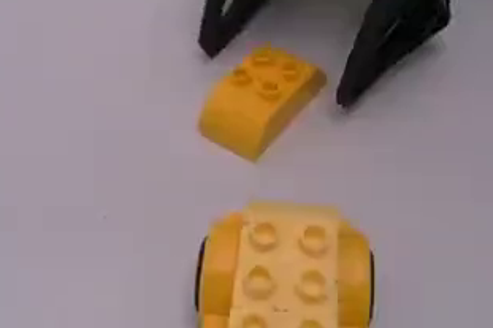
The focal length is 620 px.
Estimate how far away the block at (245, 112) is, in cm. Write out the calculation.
Real size ≈ 5.4 cm
Opposite edges: (218, 143), (296, 57)
Size in the image = sqrt((296 - 218)^2 + (143 - 57)^2) = 116 px
Depth = focal length * real size / size in the image = 620 * 5.4 / 116 = 28.9 cm
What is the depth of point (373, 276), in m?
0.204
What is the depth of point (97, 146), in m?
0.281
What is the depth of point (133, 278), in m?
0.233
